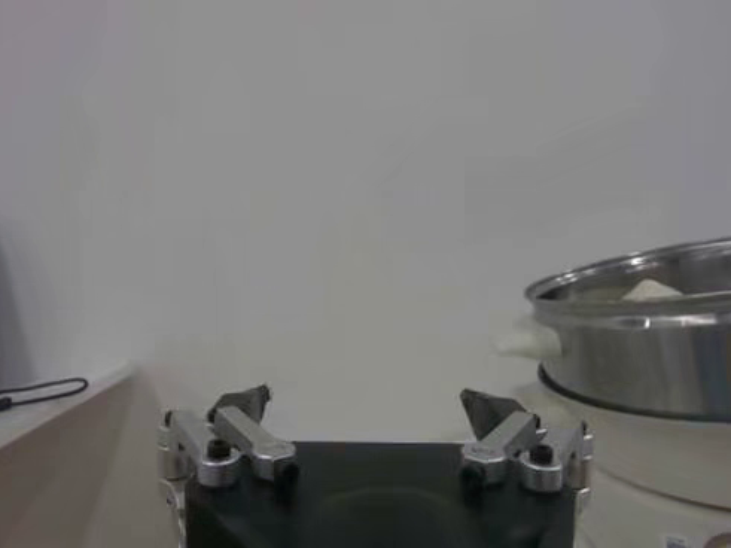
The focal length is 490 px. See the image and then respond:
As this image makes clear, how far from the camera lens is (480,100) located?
0.669 metres

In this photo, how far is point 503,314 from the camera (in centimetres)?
67.3

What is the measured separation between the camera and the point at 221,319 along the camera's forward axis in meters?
0.675

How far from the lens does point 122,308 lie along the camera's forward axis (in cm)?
67.5

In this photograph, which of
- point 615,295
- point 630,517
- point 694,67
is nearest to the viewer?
point 630,517

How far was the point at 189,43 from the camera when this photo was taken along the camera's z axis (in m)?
0.672

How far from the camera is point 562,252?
0.671 metres

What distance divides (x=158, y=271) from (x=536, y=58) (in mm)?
595

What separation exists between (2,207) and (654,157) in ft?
2.985

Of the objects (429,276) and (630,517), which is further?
(429,276)

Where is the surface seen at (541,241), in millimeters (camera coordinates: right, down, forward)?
(237, -43, 671)

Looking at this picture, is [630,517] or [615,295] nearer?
[630,517]

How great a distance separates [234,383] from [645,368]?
52.3 centimetres

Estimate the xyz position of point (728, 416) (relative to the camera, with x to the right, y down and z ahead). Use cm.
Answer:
(20.0, 7.8, 27.4)

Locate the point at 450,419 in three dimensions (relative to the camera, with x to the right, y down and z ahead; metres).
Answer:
(0.115, 0.199, 0.674)

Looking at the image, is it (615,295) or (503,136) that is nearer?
(615,295)

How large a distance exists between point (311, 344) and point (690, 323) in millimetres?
475

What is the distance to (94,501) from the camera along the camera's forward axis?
2.226 ft

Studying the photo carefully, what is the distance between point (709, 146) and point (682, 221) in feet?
0.344

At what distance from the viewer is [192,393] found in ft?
2.218

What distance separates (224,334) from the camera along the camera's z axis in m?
0.675

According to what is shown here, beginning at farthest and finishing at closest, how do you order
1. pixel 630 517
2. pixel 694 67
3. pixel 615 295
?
pixel 694 67 → pixel 615 295 → pixel 630 517

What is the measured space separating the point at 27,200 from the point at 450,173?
598mm
